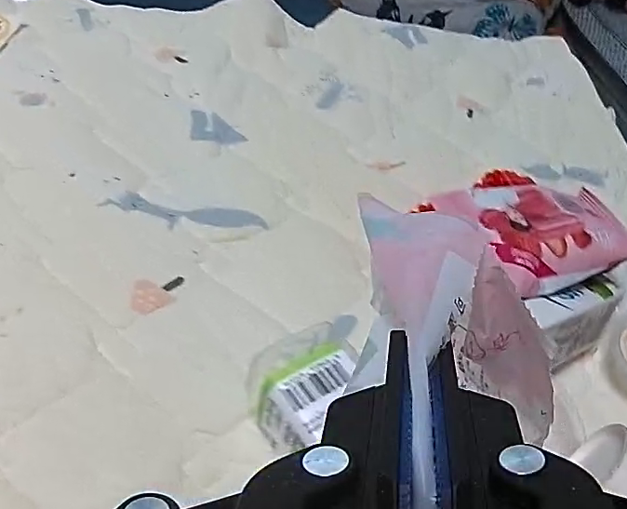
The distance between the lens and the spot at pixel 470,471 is 0.080 m.
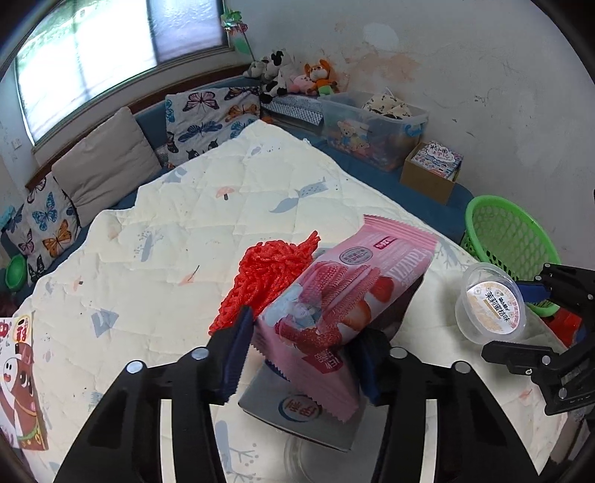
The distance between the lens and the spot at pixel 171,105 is 0.966 m.
